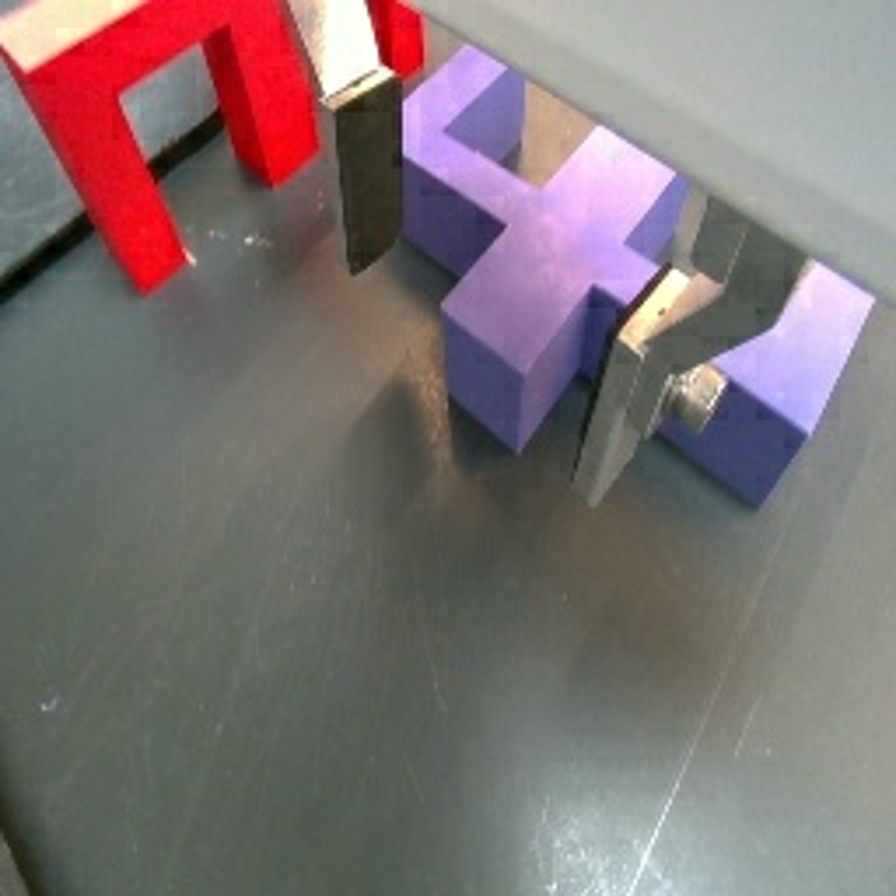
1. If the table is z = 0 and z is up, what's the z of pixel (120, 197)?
~30 mm
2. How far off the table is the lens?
~144 mm
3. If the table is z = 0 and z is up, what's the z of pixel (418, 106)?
~30 mm
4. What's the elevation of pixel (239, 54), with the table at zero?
~44 mm
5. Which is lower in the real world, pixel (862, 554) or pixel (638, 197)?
pixel (862, 554)
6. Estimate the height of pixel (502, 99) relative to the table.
~22 mm
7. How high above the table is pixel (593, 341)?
~15 mm
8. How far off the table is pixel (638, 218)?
~30 mm
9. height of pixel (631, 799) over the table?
~0 mm
